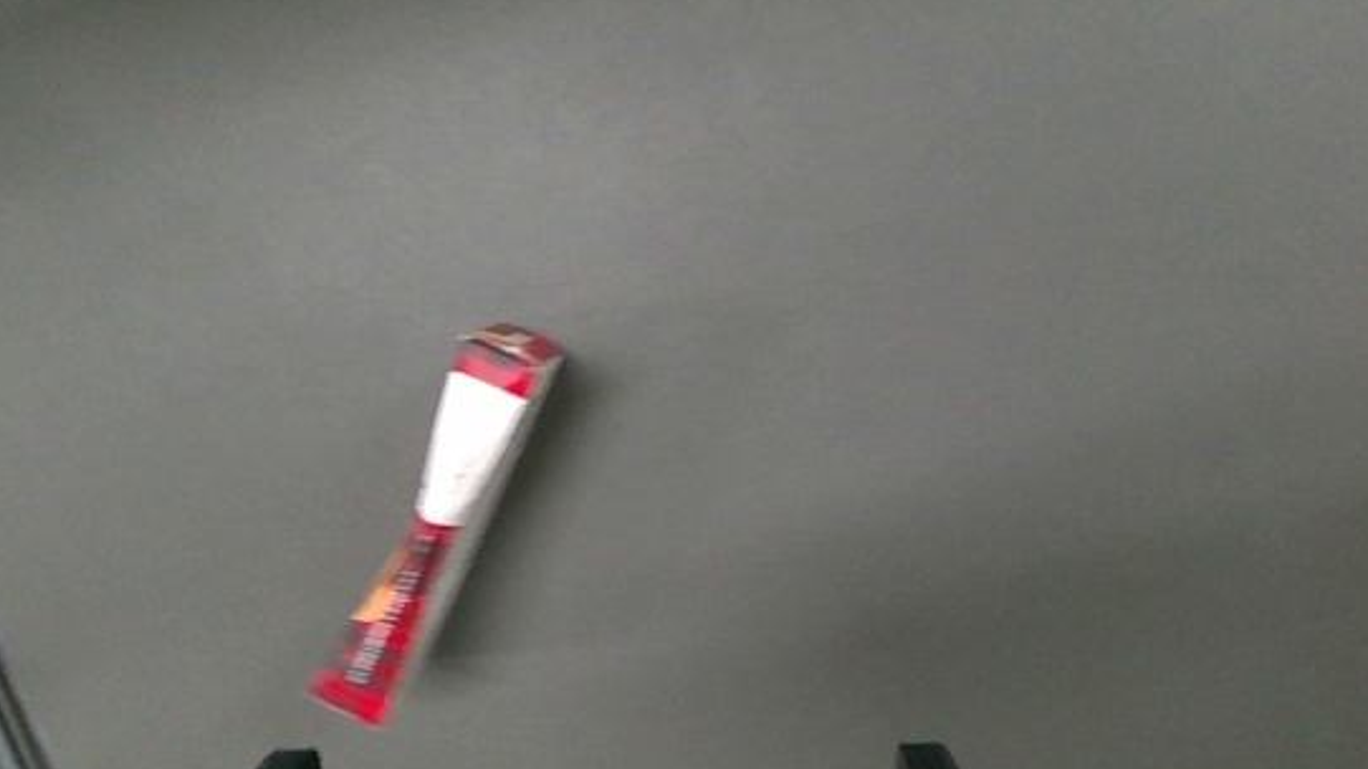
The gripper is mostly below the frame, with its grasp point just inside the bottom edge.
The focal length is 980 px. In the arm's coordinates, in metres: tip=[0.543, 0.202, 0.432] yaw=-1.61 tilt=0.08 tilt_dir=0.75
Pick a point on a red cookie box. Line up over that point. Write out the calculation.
Red cookie box: pixel (436, 527)
Where the gripper would land: (689, 448)
Gap right in the picture: about -0.124 m
Gap up in the picture: about -0.027 m
Picture right, in the arm's axes = (cos(yaw), sin(yaw)) = (cos(-1.61), sin(-1.61)) = (-0.039, -0.999)
Picture up, in the arm's axes = (-sin(yaw), cos(yaw)) = (0.999, -0.039)
Move = gap right * picture right + gap up * picture up = -0.124 * (-0.039, -0.999) + (-0.027) * (0.999, -0.039) = (-0.022, 0.125) m
Goal = tip + move = (0.543, 0.202) + (-0.022, 0.125) = (0.521, 0.327) m
Length of the move = sqrt((-0.022)^2 + 0.125^2) = 0.127 m
Already lined up (within 0.02 m)? 0.127 >= 0.02, so no
